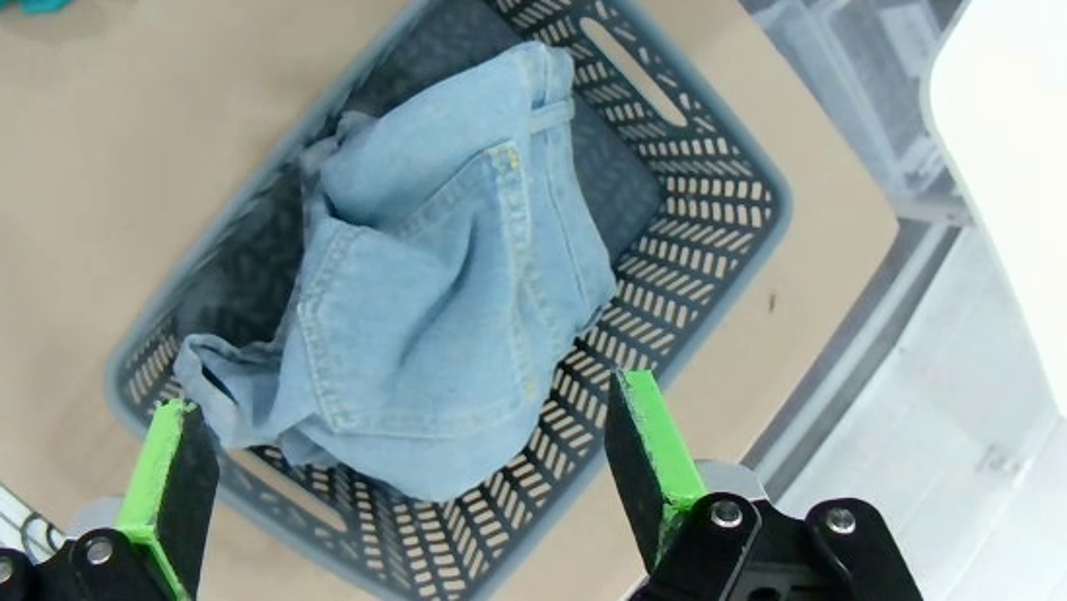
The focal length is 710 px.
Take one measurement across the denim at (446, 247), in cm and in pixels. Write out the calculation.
Real size ≈ 26.0 cm
Edge pixels: (309, 462), (568, 57)
Size in the image = sqrt((568 - 309)^2 + (462 - 57)^2) = 481 px
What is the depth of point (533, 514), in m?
0.342
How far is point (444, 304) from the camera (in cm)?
30.9
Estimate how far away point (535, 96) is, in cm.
33.2
